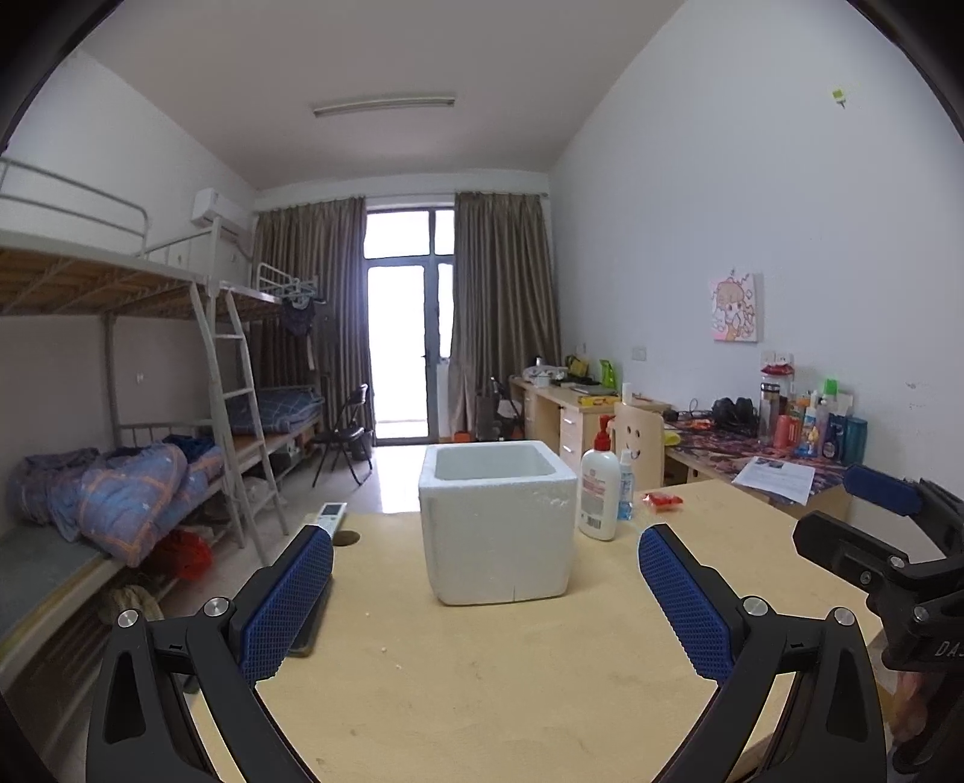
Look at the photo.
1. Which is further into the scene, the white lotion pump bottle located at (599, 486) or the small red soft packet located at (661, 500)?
small red soft packet
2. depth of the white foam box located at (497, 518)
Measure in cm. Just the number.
38.8
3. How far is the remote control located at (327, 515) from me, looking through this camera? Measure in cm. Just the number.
60.6
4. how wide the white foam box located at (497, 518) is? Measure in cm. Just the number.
17.1
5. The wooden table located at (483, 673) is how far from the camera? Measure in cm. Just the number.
30.1
